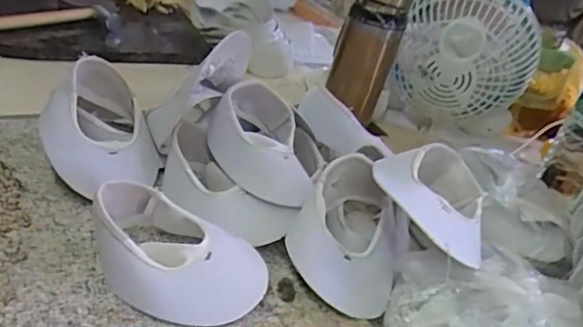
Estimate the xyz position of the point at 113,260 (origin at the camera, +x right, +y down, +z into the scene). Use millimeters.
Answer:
(-143, 79, 428)

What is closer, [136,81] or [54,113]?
[54,113]

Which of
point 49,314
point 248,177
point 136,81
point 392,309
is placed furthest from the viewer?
point 136,81

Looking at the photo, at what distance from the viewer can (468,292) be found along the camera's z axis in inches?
18.96

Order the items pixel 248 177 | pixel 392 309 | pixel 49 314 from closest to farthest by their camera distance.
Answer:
pixel 49 314 < pixel 392 309 < pixel 248 177

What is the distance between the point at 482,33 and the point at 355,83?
0.580 feet

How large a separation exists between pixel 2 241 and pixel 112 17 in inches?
22.35

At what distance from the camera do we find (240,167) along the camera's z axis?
552mm

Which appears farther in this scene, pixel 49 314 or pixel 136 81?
pixel 136 81

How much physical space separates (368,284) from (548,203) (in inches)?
10.07

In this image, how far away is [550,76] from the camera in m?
0.93

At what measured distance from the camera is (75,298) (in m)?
0.41

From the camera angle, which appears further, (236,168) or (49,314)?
(236,168)

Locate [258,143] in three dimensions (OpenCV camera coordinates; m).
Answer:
(-0.035, -0.021, 0.559)

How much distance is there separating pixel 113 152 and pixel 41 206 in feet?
0.30

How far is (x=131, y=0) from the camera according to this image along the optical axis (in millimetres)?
1068

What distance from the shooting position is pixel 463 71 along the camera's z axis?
2.611 ft

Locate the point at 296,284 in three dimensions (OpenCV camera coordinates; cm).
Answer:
(0.3, 10.9, 50.1)

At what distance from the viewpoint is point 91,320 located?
40.0 cm

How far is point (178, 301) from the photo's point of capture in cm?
42.4

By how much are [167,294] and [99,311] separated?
2.12 inches

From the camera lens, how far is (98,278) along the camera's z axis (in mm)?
437

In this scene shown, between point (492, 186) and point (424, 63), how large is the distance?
0.25 metres
